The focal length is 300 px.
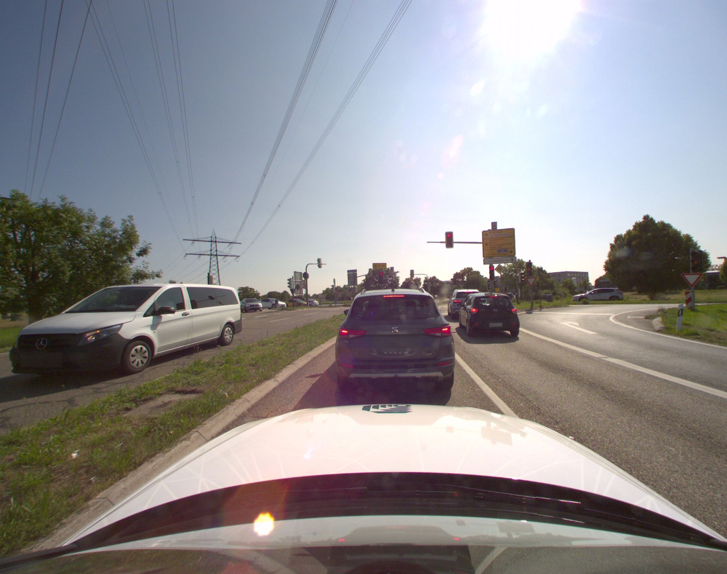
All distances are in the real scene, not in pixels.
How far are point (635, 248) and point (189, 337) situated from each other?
153 feet

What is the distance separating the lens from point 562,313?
17.3 metres

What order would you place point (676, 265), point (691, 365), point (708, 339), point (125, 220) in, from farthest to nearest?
1. point (676, 265)
2. point (125, 220)
3. point (708, 339)
4. point (691, 365)

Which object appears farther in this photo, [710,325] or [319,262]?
[319,262]

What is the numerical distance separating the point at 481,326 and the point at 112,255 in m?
16.5

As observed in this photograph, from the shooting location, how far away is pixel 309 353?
286 inches

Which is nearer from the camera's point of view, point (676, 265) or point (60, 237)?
point (60, 237)

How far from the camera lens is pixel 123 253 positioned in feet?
46.3

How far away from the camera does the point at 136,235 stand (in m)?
14.4

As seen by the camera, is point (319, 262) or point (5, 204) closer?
point (5, 204)

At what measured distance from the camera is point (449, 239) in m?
24.6

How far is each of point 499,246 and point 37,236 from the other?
2551 cm

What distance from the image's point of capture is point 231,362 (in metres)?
6.12

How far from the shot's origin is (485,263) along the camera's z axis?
23964 mm

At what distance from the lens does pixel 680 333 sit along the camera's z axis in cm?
931

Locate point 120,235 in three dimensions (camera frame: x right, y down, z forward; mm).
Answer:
(-10609, -2213, 13896)

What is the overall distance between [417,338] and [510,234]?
22.6m

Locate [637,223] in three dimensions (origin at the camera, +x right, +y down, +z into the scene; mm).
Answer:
(35564, -8087, 36563)

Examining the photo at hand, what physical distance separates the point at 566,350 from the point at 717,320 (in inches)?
425

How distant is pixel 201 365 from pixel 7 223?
441 inches

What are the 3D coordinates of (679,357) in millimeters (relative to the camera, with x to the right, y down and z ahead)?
(6907, 1531, 6069)

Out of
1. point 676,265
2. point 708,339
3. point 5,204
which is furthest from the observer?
point 676,265

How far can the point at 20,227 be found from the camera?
11118 mm
